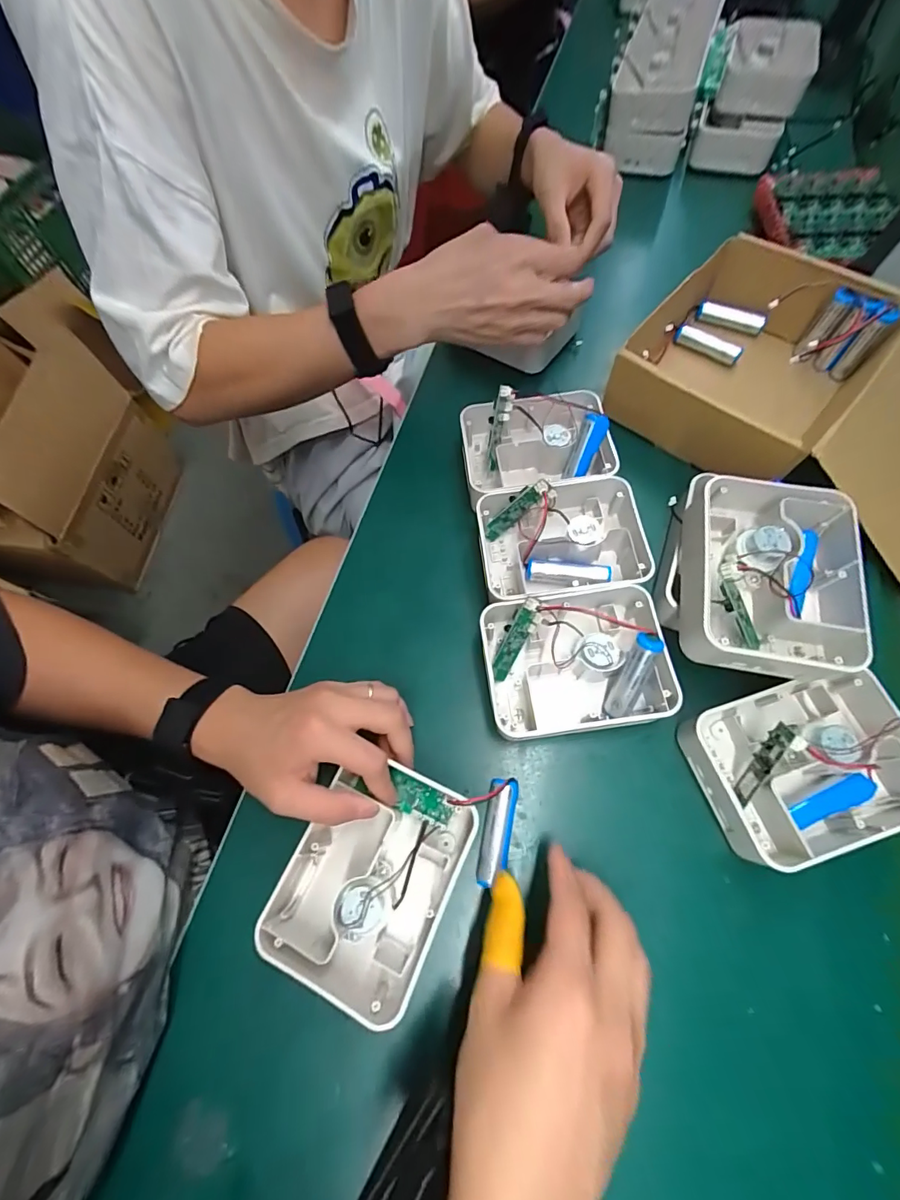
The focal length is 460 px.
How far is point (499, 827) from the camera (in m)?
0.307
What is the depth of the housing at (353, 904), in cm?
29.8
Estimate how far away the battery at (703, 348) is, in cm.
47.8
